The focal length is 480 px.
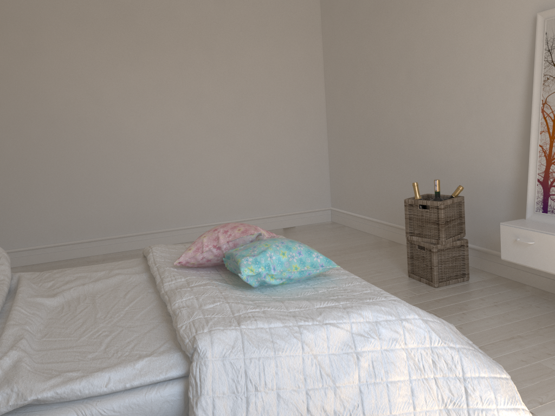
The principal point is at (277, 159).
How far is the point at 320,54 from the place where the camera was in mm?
5128

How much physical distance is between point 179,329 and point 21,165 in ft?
11.3

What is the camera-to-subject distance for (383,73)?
4150mm

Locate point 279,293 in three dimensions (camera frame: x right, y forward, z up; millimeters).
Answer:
(6, 1603, -447)

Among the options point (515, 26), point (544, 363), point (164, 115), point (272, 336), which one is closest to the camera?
point (272, 336)

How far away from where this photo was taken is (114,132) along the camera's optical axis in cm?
437

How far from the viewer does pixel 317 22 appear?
5097 millimetres

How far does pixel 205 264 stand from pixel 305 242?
2.56 m

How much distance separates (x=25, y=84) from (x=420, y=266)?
11.5ft

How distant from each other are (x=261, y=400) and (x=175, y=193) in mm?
3579

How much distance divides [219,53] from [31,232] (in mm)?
2356

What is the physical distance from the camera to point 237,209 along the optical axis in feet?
15.9

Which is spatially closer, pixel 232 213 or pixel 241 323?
pixel 241 323

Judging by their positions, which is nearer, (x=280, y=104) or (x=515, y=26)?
(x=515, y=26)

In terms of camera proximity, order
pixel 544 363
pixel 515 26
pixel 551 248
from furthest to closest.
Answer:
1. pixel 515 26
2. pixel 551 248
3. pixel 544 363

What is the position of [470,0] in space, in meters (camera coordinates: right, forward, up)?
(1.28, 3.18, 1.06)

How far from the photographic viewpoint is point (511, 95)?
2.94m

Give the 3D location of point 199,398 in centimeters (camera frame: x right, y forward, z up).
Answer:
(-18, 111, -56)

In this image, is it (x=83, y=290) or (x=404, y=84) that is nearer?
(x=83, y=290)

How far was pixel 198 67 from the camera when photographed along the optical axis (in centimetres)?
464

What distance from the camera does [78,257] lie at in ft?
14.1

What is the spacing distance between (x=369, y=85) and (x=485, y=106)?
4.51ft

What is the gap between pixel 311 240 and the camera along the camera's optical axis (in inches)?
174
